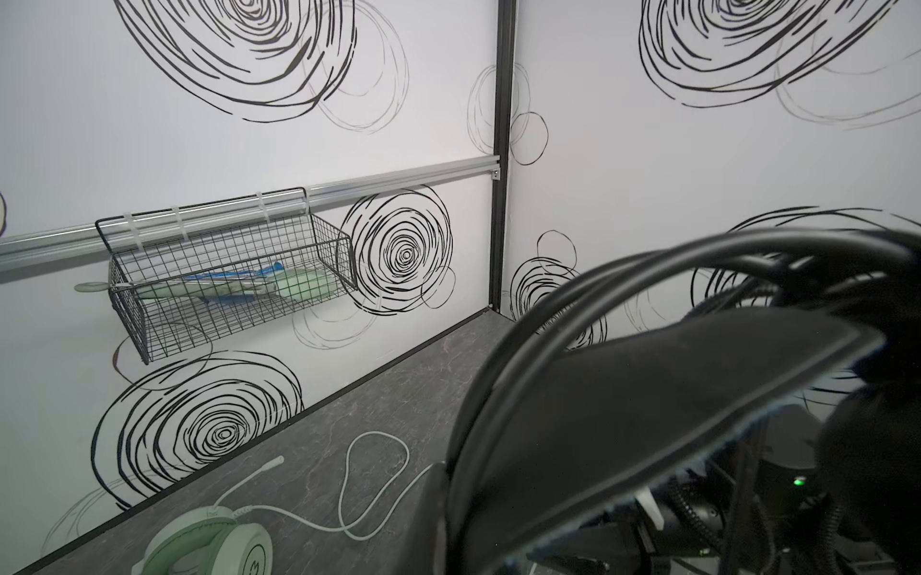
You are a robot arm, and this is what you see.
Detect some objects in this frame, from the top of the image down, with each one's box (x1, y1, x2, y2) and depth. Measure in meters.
green brush: [136, 280, 270, 299], 0.370 m
green headset: [131, 431, 431, 575], 0.413 m

